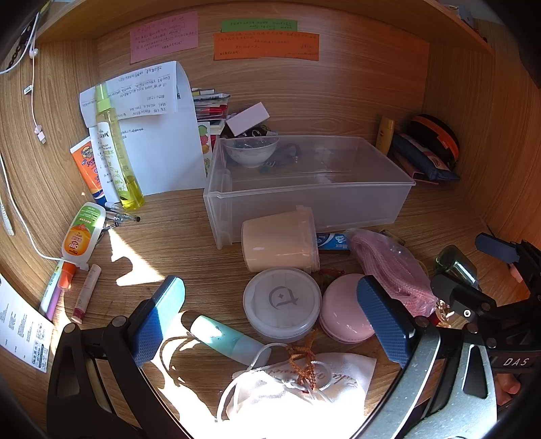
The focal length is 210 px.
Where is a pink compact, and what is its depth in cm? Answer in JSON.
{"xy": [345, 311], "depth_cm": 14.5}
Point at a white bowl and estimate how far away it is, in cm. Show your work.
Location: (252, 150)
Edges: (227, 154), (274, 150)
Span in pixels = √((274 - 227)² + (154 - 150)²) = 47 px
Actual span ≈ 8.0 cm
Depth = focal length × actual span / span in pixels = 210 × 8.0 / 47 = 35.7 cm
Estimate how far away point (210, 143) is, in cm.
31.4
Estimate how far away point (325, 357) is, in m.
0.13
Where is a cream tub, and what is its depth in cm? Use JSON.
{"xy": [279, 241], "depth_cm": 18.2}
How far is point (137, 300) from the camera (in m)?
0.18
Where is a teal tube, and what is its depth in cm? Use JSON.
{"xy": [230, 339], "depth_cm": 14.7}
